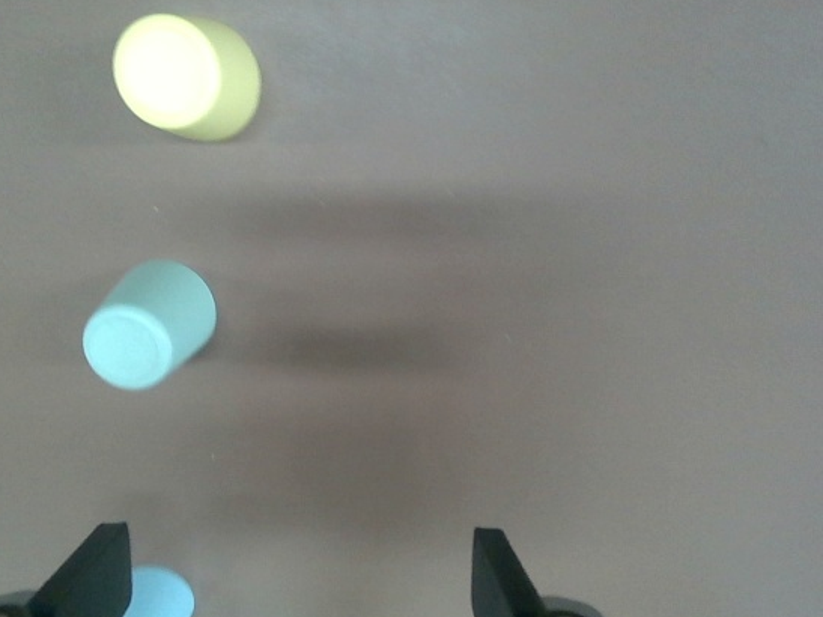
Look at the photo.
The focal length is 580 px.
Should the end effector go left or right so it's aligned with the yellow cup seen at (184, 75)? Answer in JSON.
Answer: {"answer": "left"}
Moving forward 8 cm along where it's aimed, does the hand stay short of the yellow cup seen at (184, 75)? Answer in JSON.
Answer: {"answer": true}
